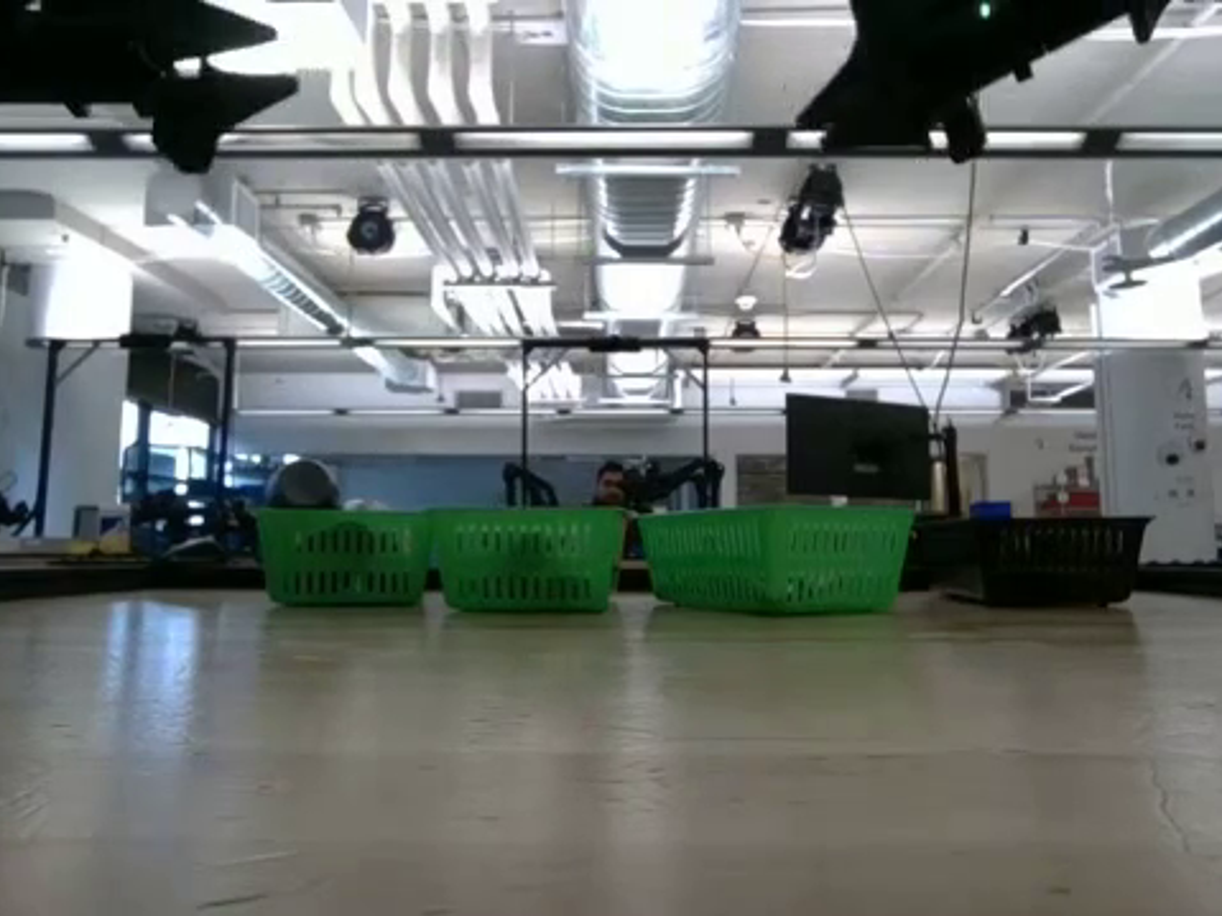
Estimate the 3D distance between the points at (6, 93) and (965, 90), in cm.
62.7
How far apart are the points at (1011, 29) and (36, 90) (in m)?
0.621
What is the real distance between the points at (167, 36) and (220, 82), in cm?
8.3
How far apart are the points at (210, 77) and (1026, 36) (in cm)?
55.3
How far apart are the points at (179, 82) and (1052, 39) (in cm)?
58.8
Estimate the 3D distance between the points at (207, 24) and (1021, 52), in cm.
51.5
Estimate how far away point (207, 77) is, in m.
0.599
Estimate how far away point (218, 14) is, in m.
0.535
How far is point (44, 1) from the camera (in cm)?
53.3
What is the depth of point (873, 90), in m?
0.540
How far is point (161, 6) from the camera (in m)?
0.523
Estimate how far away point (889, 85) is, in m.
0.542
